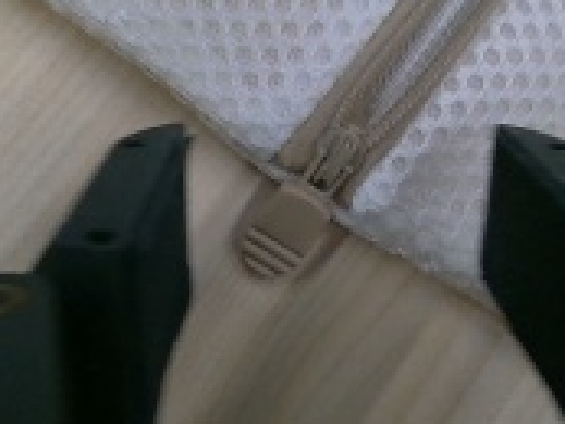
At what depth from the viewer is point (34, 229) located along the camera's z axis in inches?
4.61

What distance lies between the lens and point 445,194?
11.6 centimetres

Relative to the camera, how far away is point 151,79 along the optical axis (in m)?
0.124

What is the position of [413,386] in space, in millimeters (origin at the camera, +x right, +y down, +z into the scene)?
(22, 29, 119)

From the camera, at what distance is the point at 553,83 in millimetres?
120

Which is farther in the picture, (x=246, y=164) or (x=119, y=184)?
(x=246, y=164)

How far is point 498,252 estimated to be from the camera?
100 mm

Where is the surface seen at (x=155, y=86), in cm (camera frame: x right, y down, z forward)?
(-2.2, -2.2, 12.4)

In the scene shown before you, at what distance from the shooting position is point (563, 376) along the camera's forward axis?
83 millimetres

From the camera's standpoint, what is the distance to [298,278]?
12.0cm

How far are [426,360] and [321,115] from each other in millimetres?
46

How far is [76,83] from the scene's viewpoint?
0.121 m

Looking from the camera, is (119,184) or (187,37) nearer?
(119,184)

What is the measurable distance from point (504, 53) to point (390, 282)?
0.044 meters

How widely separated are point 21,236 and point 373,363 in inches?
2.43

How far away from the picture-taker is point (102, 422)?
78 mm

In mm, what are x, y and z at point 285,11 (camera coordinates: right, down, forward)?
(1, -36, 125)

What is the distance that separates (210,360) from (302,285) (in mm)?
19

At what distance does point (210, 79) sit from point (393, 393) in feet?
0.203
